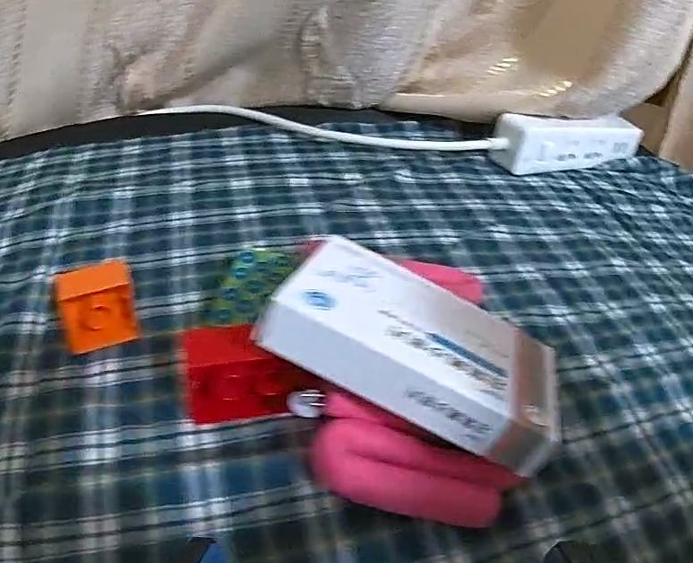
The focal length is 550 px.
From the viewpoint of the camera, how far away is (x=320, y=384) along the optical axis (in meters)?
0.196

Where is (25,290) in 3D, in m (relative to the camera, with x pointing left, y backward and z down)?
(0.166, -0.253, -0.003)

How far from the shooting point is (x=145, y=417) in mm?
199

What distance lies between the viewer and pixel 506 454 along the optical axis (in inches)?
6.54

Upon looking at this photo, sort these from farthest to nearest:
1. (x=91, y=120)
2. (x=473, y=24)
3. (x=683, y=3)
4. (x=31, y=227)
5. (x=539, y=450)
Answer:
(x=473, y=24) > (x=91, y=120) > (x=683, y=3) > (x=31, y=227) > (x=539, y=450)

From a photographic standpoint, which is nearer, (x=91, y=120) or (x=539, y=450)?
(x=539, y=450)

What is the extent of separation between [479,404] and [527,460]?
27 mm

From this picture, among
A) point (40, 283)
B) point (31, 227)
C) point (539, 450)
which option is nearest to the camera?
point (539, 450)

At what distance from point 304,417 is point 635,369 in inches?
6.72

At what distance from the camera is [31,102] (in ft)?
1.307

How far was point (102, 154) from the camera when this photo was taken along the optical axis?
0.386m

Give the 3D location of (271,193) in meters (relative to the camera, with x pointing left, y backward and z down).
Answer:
(0.048, -0.351, -0.057)

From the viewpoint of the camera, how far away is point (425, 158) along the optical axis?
425mm

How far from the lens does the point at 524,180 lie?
1.394ft

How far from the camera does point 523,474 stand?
168 mm

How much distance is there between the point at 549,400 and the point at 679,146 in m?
0.557

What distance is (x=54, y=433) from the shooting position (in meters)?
0.187

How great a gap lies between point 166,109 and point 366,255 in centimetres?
31.4

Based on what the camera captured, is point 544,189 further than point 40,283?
Yes

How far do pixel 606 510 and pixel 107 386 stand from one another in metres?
0.207

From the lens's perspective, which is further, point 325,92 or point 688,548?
point 325,92

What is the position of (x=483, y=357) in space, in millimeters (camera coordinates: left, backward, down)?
(-47, -183, 25)

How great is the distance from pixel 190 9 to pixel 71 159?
14.6 cm
